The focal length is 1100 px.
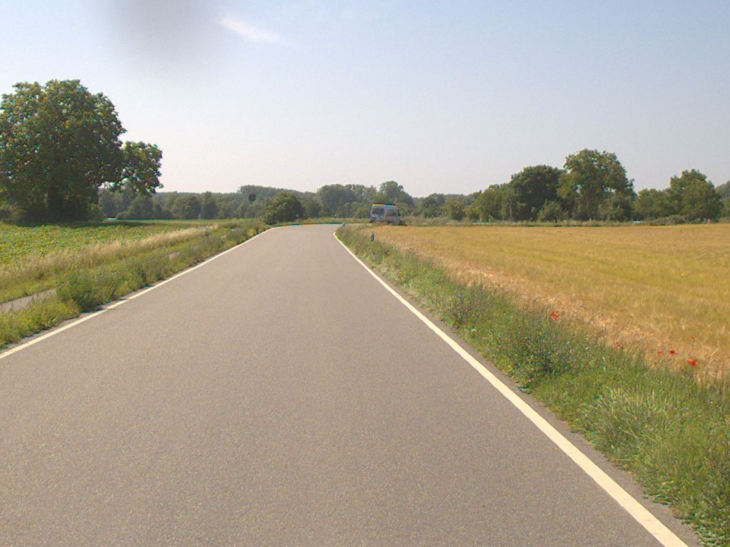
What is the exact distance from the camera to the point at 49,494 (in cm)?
631

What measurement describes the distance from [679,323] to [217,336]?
7.35 m

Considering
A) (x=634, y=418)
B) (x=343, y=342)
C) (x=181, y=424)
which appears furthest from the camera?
(x=343, y=342)

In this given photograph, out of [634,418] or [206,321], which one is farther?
[206,321]

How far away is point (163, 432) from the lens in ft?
26.2

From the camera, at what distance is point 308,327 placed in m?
15.7

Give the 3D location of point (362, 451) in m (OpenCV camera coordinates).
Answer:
(-0.01, 1.12, 7.39)

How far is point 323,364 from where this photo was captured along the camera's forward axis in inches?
462

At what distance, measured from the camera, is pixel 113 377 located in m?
10.9

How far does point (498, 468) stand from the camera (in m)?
6.96

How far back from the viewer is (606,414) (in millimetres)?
8086

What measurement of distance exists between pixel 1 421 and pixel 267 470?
2875 mm

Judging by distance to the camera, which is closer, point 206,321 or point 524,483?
point 524,483

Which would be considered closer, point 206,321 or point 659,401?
point 659,401

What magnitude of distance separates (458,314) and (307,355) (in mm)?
3530

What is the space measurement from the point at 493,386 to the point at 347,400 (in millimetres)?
1623

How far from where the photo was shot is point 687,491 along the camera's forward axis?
6.19 m

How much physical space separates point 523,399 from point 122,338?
6.59 m

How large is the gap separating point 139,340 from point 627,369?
265 inches

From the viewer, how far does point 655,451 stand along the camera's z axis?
6.88 metres

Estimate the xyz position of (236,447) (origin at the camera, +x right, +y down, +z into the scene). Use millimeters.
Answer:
(-862, 1108, 7463)

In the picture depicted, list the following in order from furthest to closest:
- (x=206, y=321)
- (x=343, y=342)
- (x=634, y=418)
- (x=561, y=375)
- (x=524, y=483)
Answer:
(x=206, y=321) > (x=343, y=342) > (x=561, y=375) > (x=634, y=418) > (x=524, y=483)

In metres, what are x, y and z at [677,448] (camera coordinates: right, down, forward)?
(1.84, 0.98, 6.58)
